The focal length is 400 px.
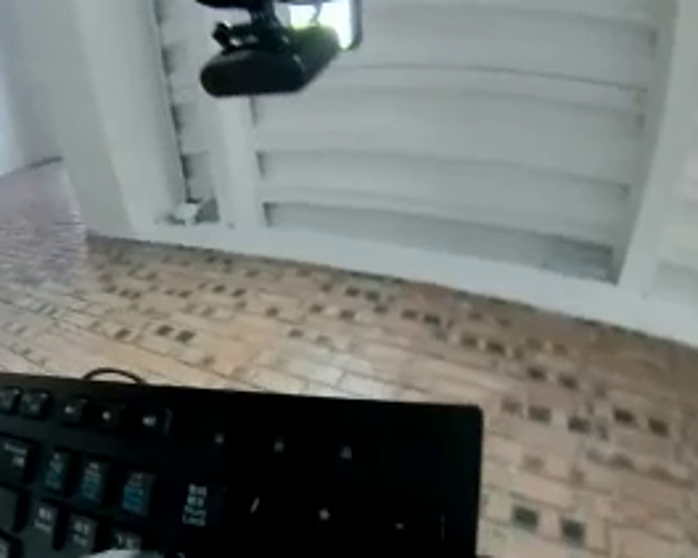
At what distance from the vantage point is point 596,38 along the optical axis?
1117 millimetres

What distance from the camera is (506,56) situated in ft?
4.093

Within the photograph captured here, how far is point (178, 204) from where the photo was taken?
1925 millimetres

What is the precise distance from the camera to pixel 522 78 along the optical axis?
1259 mm

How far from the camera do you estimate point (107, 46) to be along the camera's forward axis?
55.76 inches

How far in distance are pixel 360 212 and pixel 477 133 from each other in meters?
0.551

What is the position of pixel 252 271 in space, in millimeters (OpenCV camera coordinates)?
(-313, -31, 1291)

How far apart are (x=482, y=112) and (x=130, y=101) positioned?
1.413 metres

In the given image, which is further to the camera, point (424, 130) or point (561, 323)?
point (424, 130)

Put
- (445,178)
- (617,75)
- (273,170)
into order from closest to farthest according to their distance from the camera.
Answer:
(617,75) → (445,178) → (273,170)

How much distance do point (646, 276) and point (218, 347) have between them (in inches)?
52.09

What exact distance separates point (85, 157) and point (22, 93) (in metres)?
3.695

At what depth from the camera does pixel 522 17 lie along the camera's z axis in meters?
1.175

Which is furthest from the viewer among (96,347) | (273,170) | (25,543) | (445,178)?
(273,170)

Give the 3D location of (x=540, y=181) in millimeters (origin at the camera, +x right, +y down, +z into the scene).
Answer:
(669, -358, 1371)

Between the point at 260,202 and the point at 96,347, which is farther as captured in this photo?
the point at 260,202

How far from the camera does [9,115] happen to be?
3.598 meters

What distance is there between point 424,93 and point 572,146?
20.84 inches

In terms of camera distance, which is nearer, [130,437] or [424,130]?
[130,437]

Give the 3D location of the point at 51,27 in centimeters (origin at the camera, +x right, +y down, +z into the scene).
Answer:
(-118.6, -111.8, 133.9)

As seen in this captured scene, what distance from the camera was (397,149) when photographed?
1.524m

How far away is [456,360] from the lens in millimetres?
865

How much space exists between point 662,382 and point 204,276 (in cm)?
131.5
